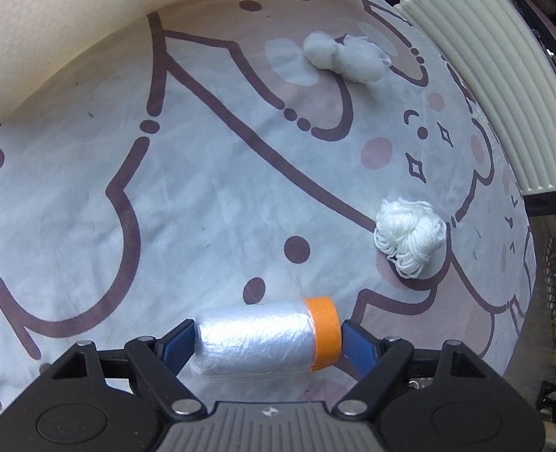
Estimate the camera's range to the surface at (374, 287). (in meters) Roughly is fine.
Around 0.23m.
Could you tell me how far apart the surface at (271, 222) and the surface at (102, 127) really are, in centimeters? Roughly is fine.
Around 15cm.
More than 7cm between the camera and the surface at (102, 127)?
Yes.
